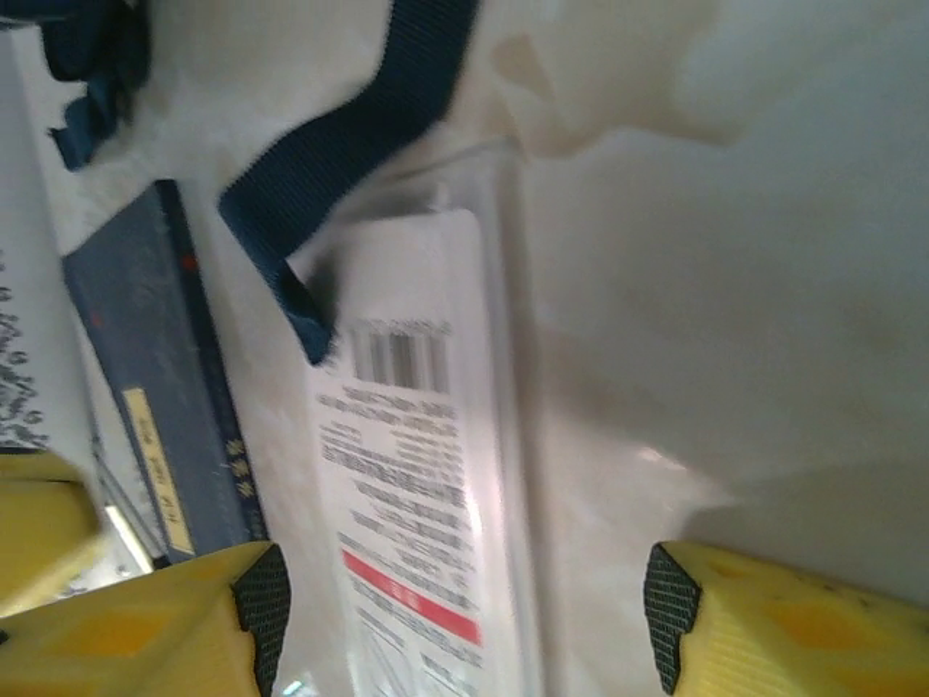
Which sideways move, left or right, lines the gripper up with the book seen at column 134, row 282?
Left.
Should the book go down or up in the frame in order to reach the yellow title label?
Down.
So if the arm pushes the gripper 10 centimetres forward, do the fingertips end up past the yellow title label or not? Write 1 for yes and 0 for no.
0
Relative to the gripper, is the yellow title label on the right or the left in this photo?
Left.
